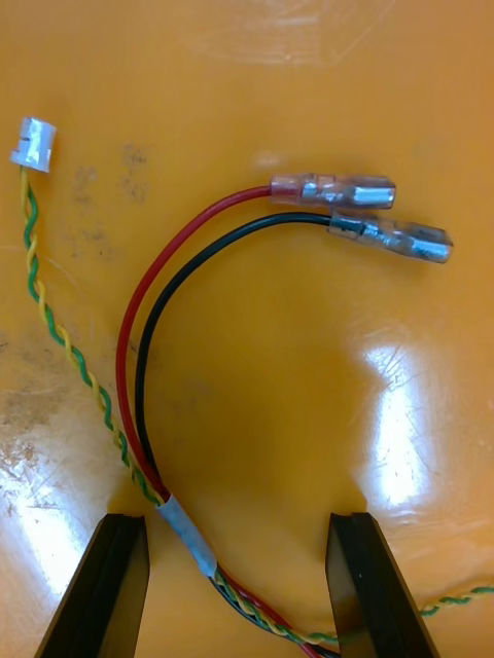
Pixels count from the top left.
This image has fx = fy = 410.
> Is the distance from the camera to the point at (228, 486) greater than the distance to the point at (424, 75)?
yes
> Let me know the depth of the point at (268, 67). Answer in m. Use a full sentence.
The distance between the camera and the point at (268, 67) comes out to 0.071 m.
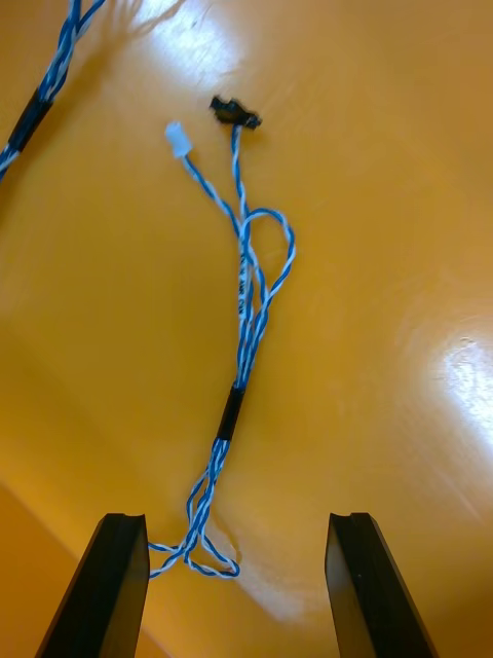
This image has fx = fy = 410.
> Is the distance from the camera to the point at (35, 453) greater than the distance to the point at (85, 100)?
yes
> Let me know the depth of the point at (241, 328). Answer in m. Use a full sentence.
The distance between the camera and the point at (241, 328) comes out to 0.134 m.
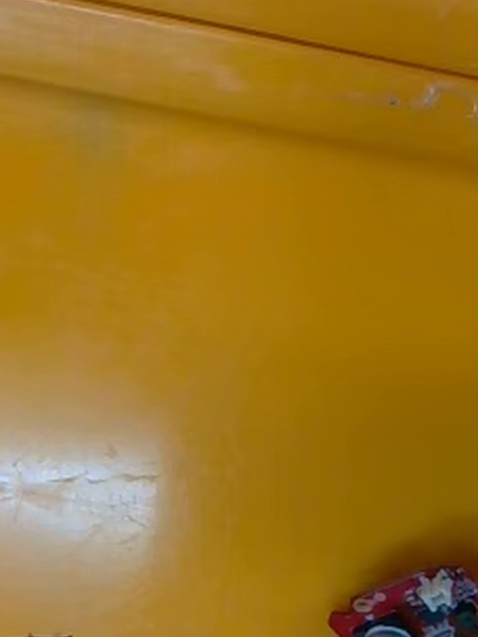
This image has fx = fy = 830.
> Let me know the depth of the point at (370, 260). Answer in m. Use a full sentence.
The distance between the camera and the point at (370, 260) comes out to 0.222 m.
